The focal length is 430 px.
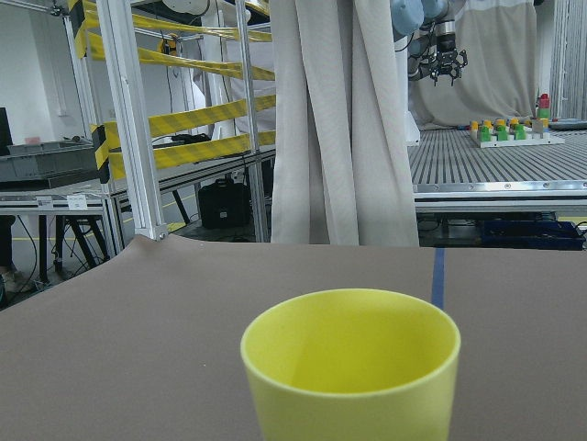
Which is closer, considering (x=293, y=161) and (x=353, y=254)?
(x=353, y=254)

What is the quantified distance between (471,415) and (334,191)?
791mm

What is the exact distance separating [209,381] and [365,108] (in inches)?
31.91

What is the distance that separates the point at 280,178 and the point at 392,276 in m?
0.678

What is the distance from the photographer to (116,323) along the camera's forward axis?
1.243 feet

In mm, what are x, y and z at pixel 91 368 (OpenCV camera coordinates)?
(-147, 106, 310)

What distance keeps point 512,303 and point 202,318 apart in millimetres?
262

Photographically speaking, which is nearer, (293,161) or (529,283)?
(529,283)

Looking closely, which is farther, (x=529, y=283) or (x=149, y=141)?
(x=149, y=141)

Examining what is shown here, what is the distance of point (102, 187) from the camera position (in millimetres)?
1353

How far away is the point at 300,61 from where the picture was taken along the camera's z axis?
39.58 inches

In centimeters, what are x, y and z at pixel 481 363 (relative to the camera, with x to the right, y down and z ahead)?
(12.2, 9.1, 27.7)

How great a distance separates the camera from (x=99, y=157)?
1.325 meters

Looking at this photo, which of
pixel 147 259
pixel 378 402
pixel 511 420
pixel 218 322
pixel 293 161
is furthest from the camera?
pixel 293 161

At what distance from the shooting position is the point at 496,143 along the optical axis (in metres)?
1.684

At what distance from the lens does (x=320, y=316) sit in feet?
0.625

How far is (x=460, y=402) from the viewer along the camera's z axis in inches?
9.54

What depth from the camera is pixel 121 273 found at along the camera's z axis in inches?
19.93

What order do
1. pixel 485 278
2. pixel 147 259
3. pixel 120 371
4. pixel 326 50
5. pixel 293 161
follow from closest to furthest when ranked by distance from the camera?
pixel 120 371, pixel 485 278, pixel 147 259, pixel 326 50, pixel 293 161

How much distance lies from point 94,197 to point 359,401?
1410mm

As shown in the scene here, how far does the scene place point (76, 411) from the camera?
0.864 ft

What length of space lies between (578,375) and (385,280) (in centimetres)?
18.6

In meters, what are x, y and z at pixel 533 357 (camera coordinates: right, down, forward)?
(0.156, 0.088, 0.277)
